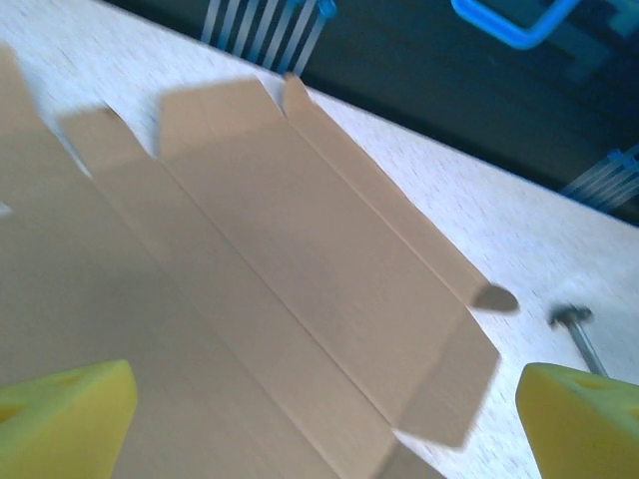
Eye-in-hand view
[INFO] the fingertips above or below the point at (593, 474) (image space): above
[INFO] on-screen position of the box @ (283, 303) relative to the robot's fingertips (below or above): above
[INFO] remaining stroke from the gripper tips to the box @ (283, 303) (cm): 17
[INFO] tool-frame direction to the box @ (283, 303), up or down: down
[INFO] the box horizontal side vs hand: left
